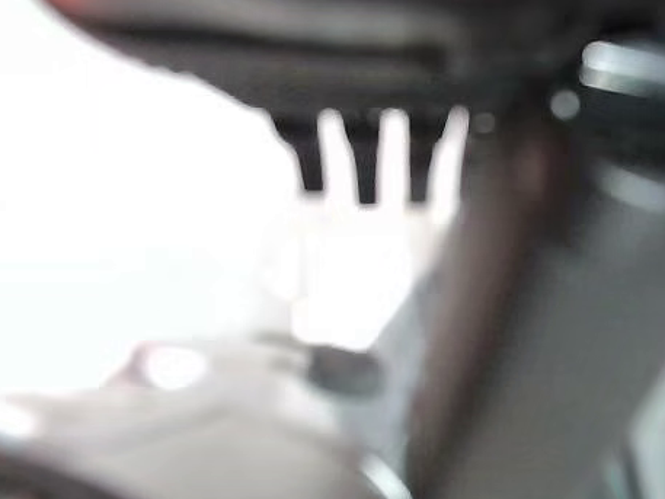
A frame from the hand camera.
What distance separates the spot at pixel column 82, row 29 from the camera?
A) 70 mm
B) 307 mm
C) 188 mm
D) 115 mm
A) 70 mm
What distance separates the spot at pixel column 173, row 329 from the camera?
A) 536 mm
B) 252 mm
A) 536 mm
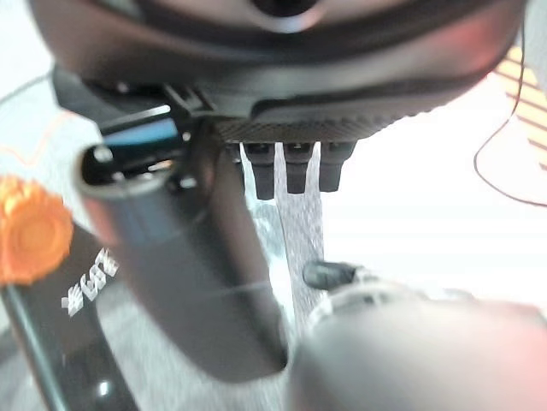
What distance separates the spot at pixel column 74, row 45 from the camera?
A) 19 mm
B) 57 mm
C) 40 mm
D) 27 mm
C) 40 mm
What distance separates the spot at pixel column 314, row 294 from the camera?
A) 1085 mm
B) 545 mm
B) 545 mm
